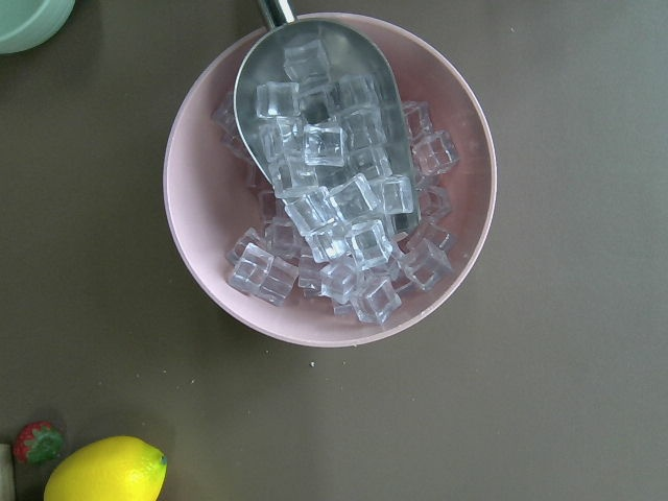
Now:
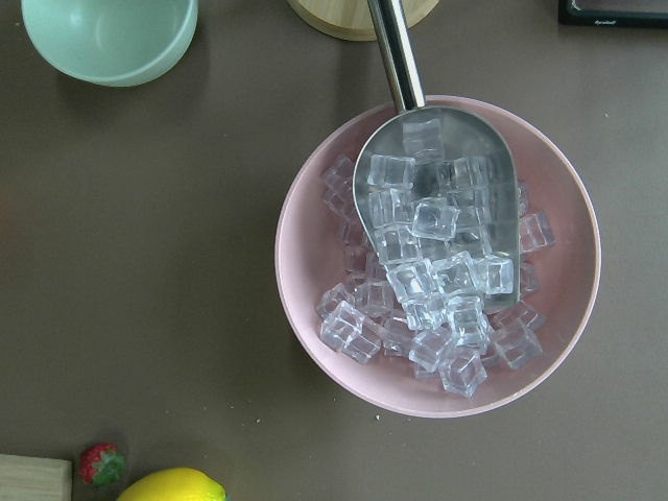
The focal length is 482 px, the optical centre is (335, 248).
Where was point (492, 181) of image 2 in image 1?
[381, 100]
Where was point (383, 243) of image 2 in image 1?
[278, 177]
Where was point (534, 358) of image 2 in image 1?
[444, 277]
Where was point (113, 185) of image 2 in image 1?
[16, 158]
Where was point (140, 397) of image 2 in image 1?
[71, 372]
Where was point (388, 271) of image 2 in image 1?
[287, 205]
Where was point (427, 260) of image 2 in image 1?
[323, 188]
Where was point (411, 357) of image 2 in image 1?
[325, 292]
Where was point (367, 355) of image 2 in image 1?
[284, 296]
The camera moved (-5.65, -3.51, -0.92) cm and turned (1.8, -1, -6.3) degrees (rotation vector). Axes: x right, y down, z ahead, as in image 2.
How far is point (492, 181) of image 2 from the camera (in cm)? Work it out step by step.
In image 1: (381, 100)
Lens distortion: small
Without the rotation = (381, 100) rotated by (-1.8, 1, 6.3) degrees = (404, 122)
Disparity in x = 404 − 492 = -88 px
Pixels from centre = 404 − 335 = 69 px
Depth = (focal length × move right − pixels from centre × move ahead) ÷ disparity = (482 × (-5.65) − 69 × (-0.92)) ÷ (-88) = (-2723.3 − (-63.48)) ÷ (-88) = -2659.82 ÷ (-88) = 30.2 cm
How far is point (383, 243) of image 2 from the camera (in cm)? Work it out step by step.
In image 1: (278, 177)
Lens distortion: small
Without the rotation = (278, 177) rotated by (-1.8, 1, 6.3) degrees = (294, 187)
Disparity in x = 294 − 383 = -89 px
Pixels from centre = 294 − 335 = -41 px
Depth = (focal length × move right − pixels from centre × move ahead) ÷ disparity = (482 × (-5.65) − (-41) × (-0.92)) ÷ (-89) = (-2723.3 − 37.72) ÷ (-89) = -2761.02 ÷ (-89) = 31.0 cm
